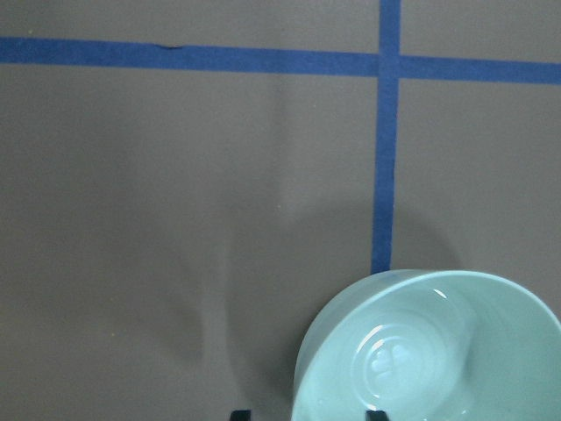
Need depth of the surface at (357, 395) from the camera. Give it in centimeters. 19 cm.
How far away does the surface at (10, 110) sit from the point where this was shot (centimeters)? 16 cm.
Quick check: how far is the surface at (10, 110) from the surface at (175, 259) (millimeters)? 87 mm.
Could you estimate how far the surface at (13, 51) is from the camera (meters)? 0.16 m.
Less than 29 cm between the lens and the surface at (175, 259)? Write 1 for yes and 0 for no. 1
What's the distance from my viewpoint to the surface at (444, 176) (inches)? 8 in.
